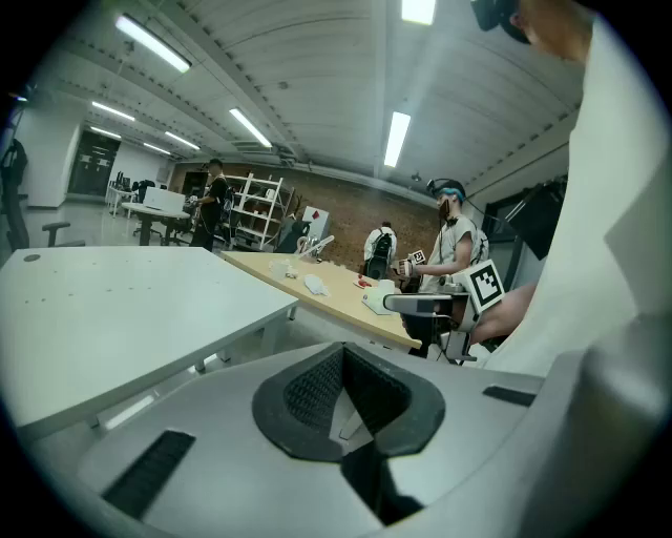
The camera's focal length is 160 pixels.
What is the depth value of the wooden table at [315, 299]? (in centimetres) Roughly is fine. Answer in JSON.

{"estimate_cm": 57}

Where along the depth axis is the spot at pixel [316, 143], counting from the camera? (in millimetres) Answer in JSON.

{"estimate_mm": 2933}

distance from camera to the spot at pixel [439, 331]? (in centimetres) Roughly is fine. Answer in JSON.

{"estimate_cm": 20}

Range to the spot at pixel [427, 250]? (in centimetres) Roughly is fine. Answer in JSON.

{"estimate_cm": 358}

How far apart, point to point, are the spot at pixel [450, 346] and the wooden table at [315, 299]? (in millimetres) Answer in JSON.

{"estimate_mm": 453}

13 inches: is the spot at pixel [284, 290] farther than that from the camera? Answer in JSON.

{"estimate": true}

